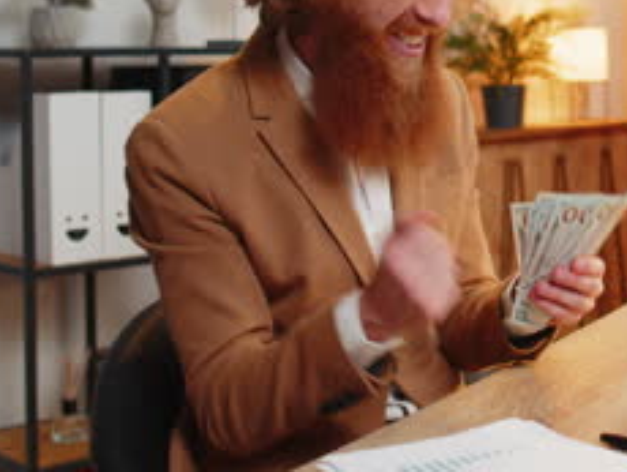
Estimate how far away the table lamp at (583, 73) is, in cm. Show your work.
Edges: (579, 25), (584, 120)
Actual span ≈ 29.0 cm
Apparent span = √((584 - 579)² + (120 - 25)²) = 95 px
Focal length ≈ 1350 px
Distance from the camera = focal length × actual span / apparent span = 1350 × 29.0 / 95 = 412.1 cm
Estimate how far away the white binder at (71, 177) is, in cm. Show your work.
Edges: (67, 92), (69, 264)
Actual span ≈ 35.0 cm
Apparent span = √((69 - 67)² + (264 - 92)²) = 172 px
Distance from the camera = focal length × actual span / apparent span = 1350 × 35.0 / 172 = 274.7 cm
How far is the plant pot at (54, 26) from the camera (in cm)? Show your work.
Edges: (28, 23), (86, 23)
Actual span ≈ 12.1 cm
Apparent span = 86 - 28 = 58 px
Distance from the camera = focal length × actual span / apparent span = 1350 × 12.1 / 58 = 281.6 cm
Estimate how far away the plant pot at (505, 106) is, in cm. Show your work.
Edges: (503, 84), (503, 129)
Actual span ≈ 12.6 cm
Apparent span = 129 - 84 = 45 px
Distance from the camera = focal length × actual span / apparent span = 1350 × 12.6 / 45 = 378.0 cm
